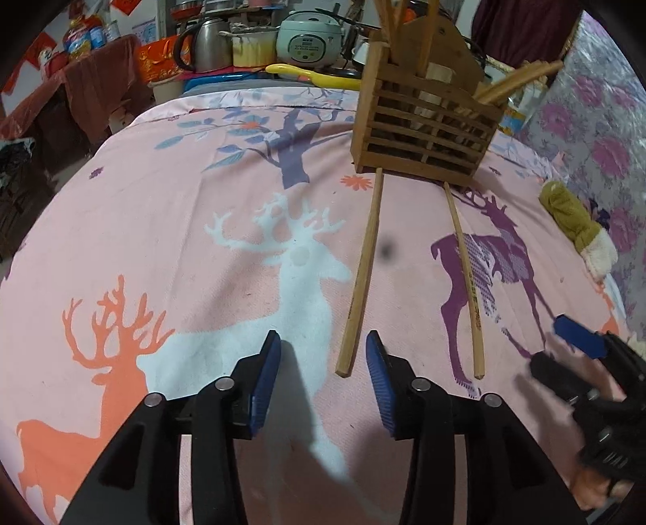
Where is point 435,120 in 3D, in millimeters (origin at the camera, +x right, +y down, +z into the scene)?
(108, -150, 190)

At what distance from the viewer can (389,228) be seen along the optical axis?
19.1cm

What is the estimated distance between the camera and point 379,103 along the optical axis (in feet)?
0.598

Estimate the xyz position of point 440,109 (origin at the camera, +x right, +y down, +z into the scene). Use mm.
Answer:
(110, -158, 178)

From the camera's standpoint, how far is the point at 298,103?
0.340m

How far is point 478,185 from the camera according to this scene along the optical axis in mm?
262

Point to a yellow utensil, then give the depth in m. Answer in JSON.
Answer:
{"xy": [311, 74], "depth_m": 0.471}

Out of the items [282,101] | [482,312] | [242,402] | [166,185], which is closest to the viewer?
[242,402]

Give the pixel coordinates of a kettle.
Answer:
[210, 40]

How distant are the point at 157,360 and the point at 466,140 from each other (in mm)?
326

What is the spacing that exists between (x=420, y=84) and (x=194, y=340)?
0.858ft

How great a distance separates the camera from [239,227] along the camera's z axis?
0.169 m

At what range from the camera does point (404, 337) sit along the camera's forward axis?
0.140m

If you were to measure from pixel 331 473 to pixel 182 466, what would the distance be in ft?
0.241

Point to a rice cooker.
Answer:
[308, 38]

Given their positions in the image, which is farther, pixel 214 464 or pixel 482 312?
pixel 482 312

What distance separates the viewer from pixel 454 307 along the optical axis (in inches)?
6.18

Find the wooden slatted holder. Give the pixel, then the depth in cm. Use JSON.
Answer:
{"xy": [424, 120], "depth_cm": 19.1}

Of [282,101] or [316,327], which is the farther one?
[282,101]

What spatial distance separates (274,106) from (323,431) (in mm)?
425

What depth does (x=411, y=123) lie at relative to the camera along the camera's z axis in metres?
0.197
